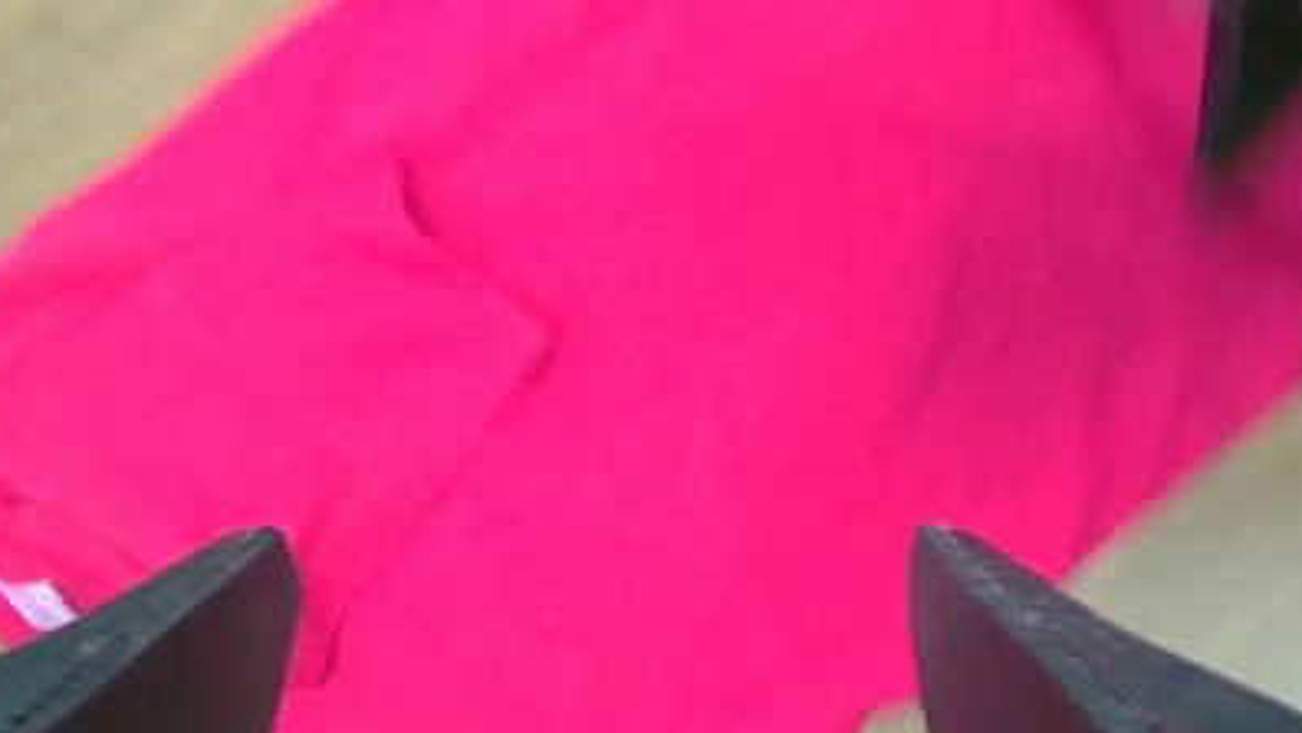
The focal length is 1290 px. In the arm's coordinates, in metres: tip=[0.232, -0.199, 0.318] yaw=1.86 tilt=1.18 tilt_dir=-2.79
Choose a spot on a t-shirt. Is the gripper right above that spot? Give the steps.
T-shirt: at (711, 221)
Going straight down, the gripper lands at: (780, 710)
Gap right in the picture ≈ -0.018 m
Gap up in the picture ≈ 0.178 m
Picture right, in the arm's axes = (cos(yaw), sin(yaw)) = (cos(1.86), sin(1.86)) = (-0.285, 0.958)
Picture up, in the arm's axes = (-sin(yaw), cos(yaw)) = (-0.958, -0.285)
Move = gap right × picture right + gap up × picture up = -0.018 × (-0.285, 0.958) + 0.178 × (-0.958, -0.285) = (-0.165, -0.068) m
Goal = tip + move = (0.232, -0.199) + (-0.165, -0.068) = (0.067, -0.267) m
Distance to move = √((-0.165)² + (-0.068)²) = 0.178 m
Lined up (within 0.02 m)? 0.178 ≥ 0.02, so no
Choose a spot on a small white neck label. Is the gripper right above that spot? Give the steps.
Small white neck label: at (37, 599)
Going straight down, the gripper lands at: (780, 710)
Gap right in the picture ≈ -0.276 m
Gap up in the picture ≈ 0.046 m
Picture right, in the arm's axes = (cos(yaw), sin(yaw)) = (cos(1.86), sin(1.86)) = (-0.285, 0.958)
Picture up, in the arm's axes = (-sin(yaw), cos(yaw)) = (-0.958, -0.285)
Move = gap right × picture right + gap up × picture up = -0.276 × (-0.285, 0.958) + 0.046 × (-0.958, -0.285) = (0.035, -0.278) m
Goal = tip + move = (0.232, -0.199) + (0.035, -0.278) = (0.267, -0.477) m
Distance to move = √(0.035² + (-0.278)²) = 0.280 m
Lined up (within 0.02 m)? 0.280 ≥ 0.02, so no
